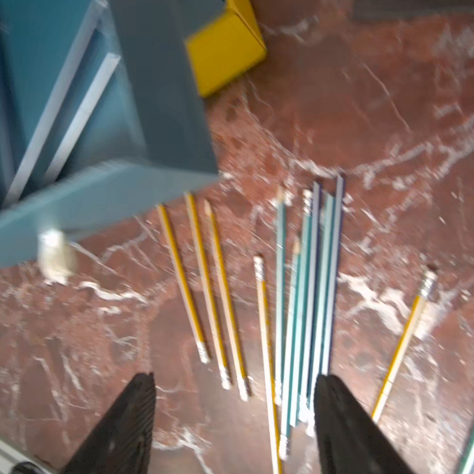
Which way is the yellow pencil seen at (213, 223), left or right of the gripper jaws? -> left
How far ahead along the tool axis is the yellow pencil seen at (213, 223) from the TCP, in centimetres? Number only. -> 22.3
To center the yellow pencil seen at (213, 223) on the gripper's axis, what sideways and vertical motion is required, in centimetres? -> left by 2.3, then down by 7.7
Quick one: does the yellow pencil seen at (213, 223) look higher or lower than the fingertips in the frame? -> higher
